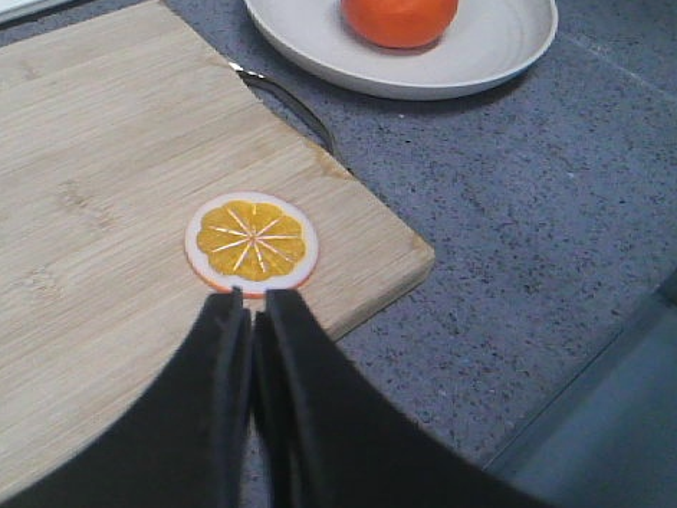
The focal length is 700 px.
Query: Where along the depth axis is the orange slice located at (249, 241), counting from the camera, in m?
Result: ~0.305 m.
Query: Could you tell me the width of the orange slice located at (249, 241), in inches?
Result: ~2.2 in.
